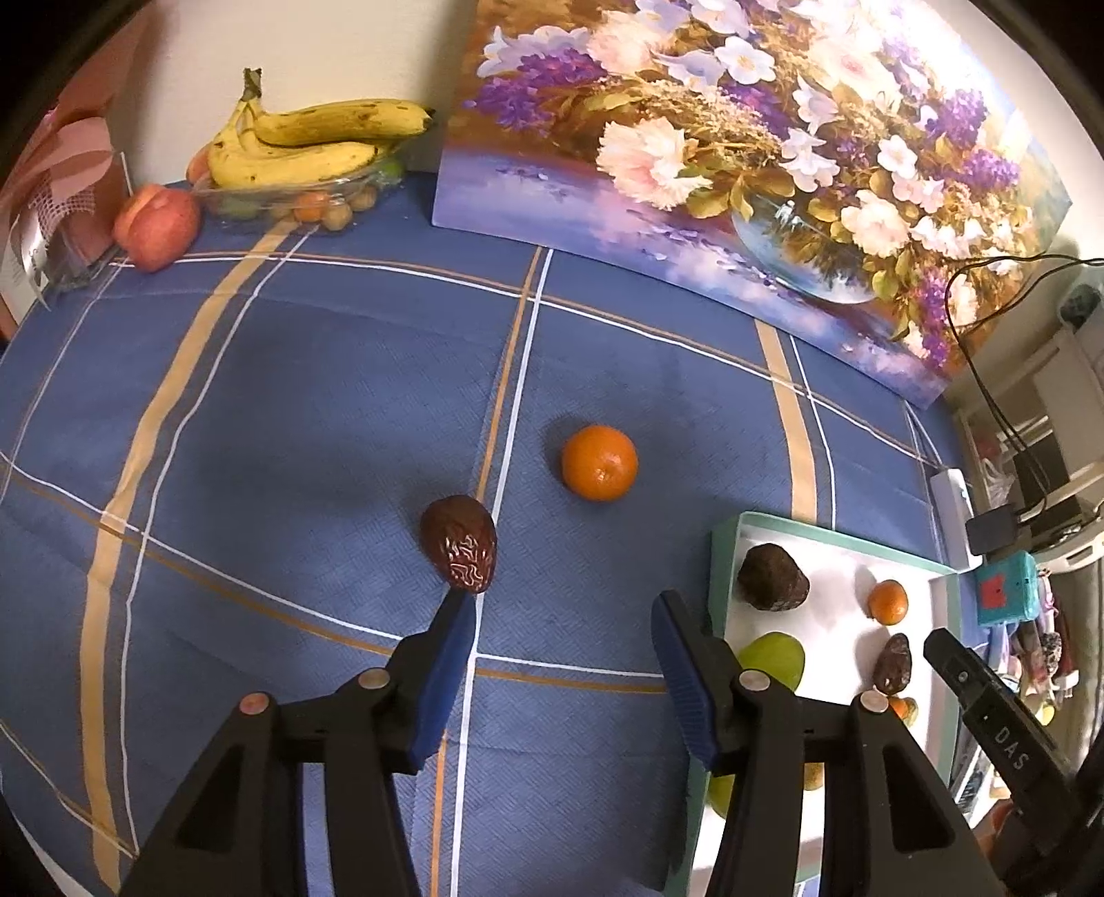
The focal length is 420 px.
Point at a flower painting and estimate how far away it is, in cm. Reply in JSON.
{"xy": [745, 159], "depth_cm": 22.0}
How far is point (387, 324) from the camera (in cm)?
23.5
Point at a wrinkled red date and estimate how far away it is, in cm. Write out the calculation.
Pixel: (461, 551)
Endpoints: (419, 544), (497, 544)
Span in pixels = 497 - 419 = 78 px
True span ≈ 3.5 cm
Distance = focal length × true span / span in pixels = 420 × 3.5 / 78 = 18.8 cm
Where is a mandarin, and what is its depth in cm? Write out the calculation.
Pixel: (598, 462)
Endpoints: (559, 463), (638, 463)
Span in pixels = 638 - 559 = 79 px
True span ≈ 3.9 cm
Distance = focal length × true span / span in pixels = 420 × 3.9 / 79 = 20.7 cm
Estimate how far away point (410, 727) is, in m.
0.07
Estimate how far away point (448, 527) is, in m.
0.18
